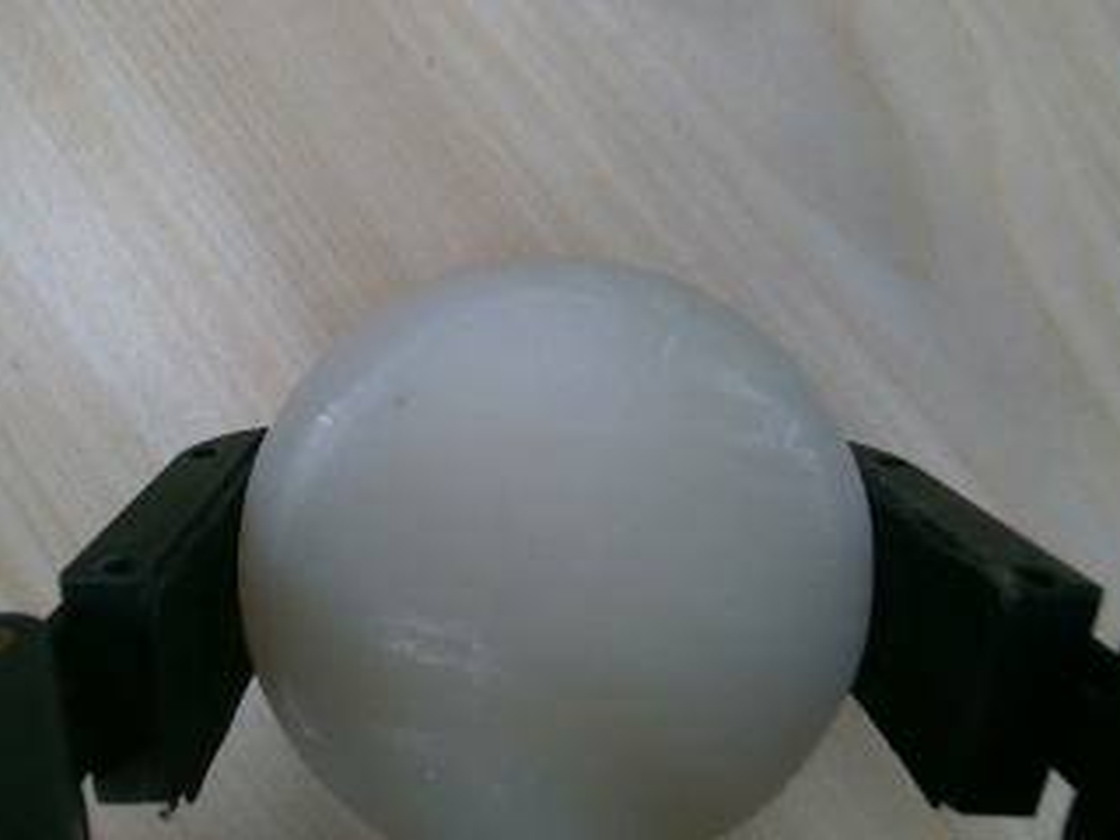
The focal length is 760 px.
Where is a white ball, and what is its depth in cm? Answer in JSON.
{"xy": [558, 523], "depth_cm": 7.0}
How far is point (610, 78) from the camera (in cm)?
13.2
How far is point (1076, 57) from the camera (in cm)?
12.9
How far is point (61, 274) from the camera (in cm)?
13.9
